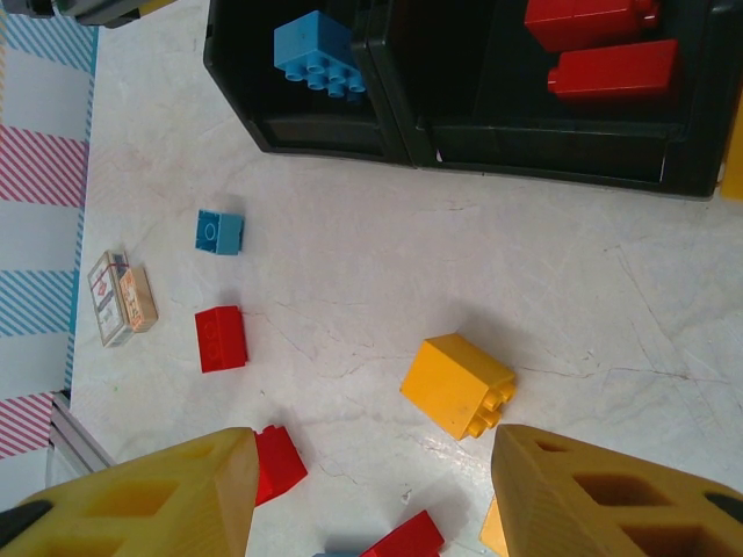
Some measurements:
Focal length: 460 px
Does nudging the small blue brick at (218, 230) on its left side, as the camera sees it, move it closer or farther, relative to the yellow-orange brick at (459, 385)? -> closer
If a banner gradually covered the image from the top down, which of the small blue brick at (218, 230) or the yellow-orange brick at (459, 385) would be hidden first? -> the small blue brick
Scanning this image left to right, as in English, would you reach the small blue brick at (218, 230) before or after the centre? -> before
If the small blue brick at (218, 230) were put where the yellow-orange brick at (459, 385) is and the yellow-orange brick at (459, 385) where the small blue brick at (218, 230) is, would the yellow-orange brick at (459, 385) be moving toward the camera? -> no
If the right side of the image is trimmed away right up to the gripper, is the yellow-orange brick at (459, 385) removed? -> yes
